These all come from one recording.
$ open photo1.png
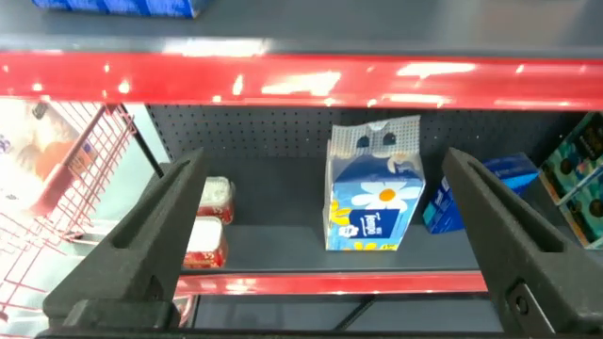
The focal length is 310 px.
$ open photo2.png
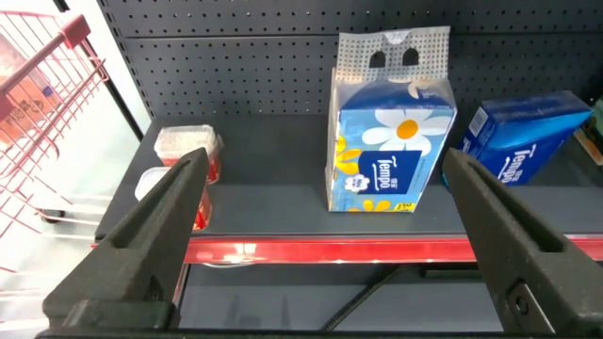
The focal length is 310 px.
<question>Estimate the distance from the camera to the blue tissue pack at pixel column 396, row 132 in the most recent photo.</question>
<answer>368 mm</answer>
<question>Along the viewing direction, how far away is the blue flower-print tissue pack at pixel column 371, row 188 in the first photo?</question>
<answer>450 mm</answer>
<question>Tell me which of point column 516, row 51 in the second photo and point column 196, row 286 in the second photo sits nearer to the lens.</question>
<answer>point column 516, row 51 in the second photo</answer>
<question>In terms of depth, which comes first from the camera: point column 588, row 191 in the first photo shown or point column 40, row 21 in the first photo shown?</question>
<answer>point column 40, row 21 in the first photo shown</answer>
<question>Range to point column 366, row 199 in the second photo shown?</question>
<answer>463 mm</answer>
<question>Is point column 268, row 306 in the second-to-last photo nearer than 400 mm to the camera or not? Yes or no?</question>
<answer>no</answer>
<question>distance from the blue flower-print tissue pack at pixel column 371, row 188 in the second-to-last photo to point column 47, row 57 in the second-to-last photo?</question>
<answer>384 mm</answer>
